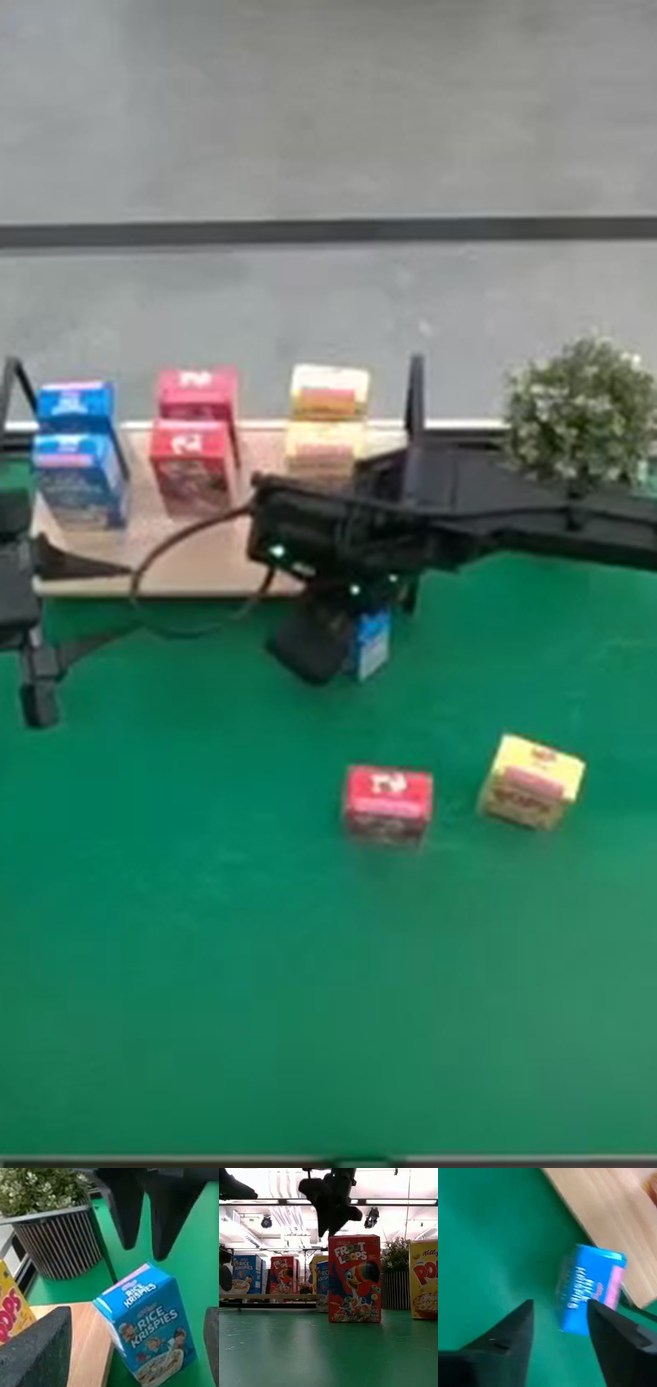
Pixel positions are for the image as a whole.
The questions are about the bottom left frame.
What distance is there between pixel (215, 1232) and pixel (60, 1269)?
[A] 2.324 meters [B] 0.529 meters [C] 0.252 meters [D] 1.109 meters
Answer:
[C]
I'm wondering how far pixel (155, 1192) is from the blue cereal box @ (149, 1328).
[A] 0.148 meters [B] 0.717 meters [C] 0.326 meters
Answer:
[A]
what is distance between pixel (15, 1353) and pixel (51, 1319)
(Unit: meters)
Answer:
0.022 meters.
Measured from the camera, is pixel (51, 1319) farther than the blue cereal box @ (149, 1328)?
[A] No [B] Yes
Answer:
[A]
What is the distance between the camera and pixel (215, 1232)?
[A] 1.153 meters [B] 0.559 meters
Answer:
[B]
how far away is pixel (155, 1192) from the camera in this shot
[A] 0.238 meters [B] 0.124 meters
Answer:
[A]
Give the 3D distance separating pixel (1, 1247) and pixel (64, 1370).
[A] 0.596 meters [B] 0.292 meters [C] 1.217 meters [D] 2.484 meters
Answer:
[D]
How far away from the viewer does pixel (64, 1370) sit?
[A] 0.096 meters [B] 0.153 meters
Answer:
[A]
